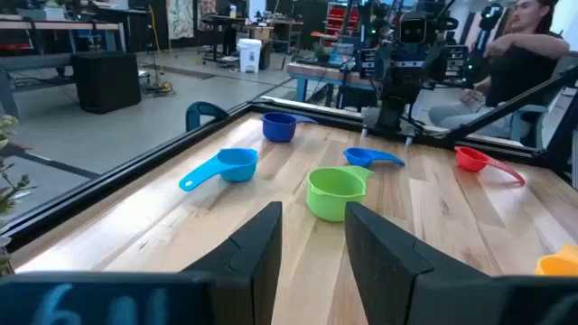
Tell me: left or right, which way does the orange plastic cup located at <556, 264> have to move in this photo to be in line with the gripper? Left
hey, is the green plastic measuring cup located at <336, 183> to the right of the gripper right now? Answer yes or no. Yes
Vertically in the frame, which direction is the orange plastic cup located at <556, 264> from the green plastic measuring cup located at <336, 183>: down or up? Down
